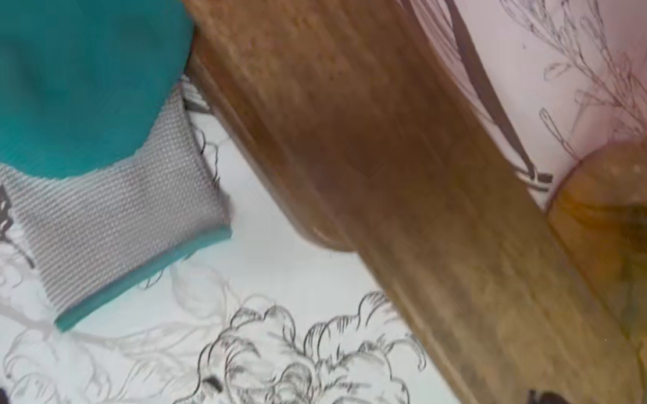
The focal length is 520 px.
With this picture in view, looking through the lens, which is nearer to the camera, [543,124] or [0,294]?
[0,294]

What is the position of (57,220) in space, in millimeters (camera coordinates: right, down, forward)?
(-98, 6, 186)

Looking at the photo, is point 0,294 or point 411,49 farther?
point 0,294

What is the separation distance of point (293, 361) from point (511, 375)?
0.09 metres

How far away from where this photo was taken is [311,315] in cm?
22.6

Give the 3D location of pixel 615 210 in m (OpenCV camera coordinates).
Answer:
(0.116, 0.002, 0.227)

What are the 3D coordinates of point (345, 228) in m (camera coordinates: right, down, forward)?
(0.005, 0.006, 0.150)

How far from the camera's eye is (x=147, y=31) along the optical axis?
17.9cm

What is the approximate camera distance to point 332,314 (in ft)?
0.75

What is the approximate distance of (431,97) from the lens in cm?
14.7

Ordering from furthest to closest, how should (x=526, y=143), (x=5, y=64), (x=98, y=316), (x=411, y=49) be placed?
(x=526, y=143) > (x=98, y=316) > (x=5, y=64) > (x=411, y=49)

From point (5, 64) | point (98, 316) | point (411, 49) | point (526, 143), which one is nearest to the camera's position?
point (411, 49)

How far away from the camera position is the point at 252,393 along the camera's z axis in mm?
218

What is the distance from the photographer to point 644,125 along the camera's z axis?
282 mm

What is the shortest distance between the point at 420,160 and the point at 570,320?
0.06m

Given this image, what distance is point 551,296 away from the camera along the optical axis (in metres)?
0.16

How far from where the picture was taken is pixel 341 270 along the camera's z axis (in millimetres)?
230

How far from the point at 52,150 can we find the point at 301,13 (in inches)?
4.09

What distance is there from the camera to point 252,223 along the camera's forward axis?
21.7cm

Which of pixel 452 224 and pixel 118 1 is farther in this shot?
pixel 118 1

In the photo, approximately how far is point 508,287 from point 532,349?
0.058ft

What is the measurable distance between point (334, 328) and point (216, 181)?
75 mm

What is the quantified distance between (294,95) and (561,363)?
10.2 centimetres
